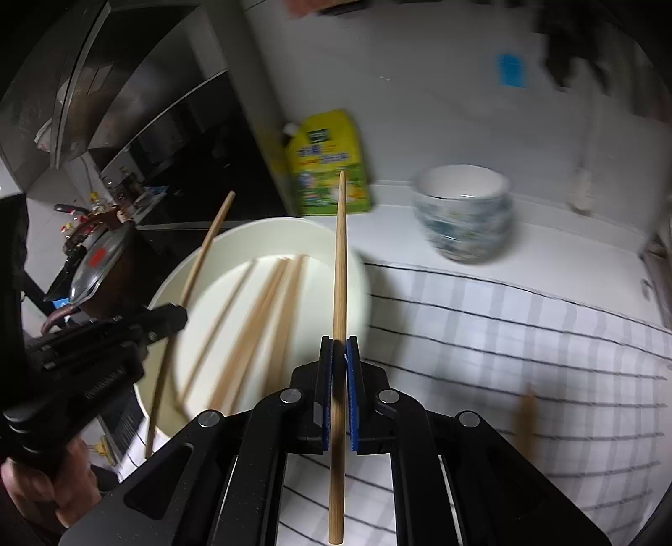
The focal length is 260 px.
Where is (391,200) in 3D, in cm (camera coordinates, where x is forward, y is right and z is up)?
(41.3, 9.1, 14.5)

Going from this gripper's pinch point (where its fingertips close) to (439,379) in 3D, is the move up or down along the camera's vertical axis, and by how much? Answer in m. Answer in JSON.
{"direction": "down", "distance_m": 0.054}

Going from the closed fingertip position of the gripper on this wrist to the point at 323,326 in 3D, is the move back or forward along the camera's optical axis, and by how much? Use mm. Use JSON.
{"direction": "forward", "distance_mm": 144}

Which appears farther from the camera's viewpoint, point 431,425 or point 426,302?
point 426,302

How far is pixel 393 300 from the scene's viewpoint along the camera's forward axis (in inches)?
11.54

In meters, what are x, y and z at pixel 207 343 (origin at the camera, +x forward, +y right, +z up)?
(0.296, -0.167, -0.073)

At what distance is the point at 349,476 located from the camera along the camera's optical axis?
0.189 metres

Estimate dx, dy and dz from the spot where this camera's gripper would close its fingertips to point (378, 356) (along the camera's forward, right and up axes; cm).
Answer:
(13.0, 4.1, -3.6)

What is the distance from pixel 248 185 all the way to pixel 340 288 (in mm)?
357

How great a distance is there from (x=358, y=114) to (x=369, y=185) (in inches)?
4.92

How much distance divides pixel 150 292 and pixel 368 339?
0.359 metres

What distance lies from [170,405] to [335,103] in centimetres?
46.9

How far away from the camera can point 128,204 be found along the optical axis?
3.126ft

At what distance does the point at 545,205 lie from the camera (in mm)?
285

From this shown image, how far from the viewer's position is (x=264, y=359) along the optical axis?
26.4cm

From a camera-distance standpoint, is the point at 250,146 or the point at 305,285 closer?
the point at 305,285

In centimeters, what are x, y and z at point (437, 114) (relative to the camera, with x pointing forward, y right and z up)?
(27.6, 13.7, 23.5)

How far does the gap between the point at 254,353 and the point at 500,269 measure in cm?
31.8

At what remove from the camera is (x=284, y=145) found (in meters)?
0.388

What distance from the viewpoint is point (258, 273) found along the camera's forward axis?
0.353 metres

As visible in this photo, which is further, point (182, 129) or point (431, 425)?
point (182, 129)

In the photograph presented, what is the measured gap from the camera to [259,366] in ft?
0.853

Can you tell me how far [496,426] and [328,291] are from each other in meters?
0.234

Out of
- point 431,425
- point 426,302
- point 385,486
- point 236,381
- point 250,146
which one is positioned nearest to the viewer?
point 431,425

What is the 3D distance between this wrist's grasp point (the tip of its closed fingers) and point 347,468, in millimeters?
145

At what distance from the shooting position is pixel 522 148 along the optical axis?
0.820 feet

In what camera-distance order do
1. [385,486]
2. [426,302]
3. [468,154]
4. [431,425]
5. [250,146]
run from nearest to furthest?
[431,425] → [385,486] → [426,302] → [468,154] → [250,146]
